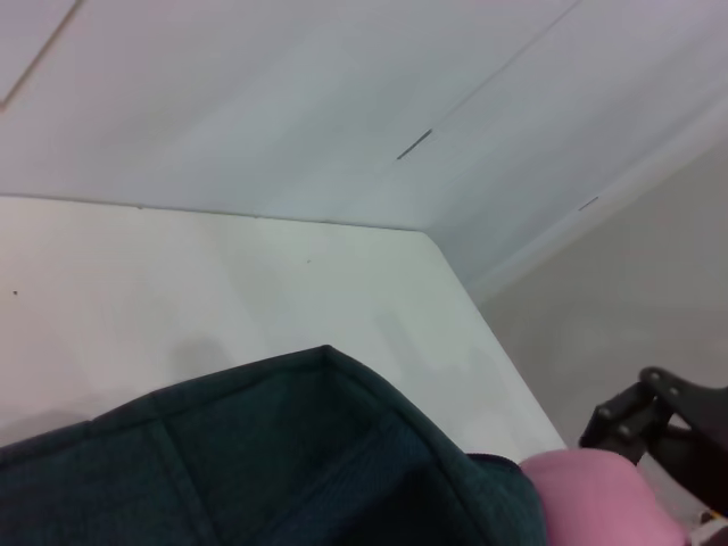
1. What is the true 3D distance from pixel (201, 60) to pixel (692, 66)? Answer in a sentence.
It comes to 67.5 cm.
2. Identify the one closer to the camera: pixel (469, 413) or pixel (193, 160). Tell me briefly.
Pixel (193, 160), I think.
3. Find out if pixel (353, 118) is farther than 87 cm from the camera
no
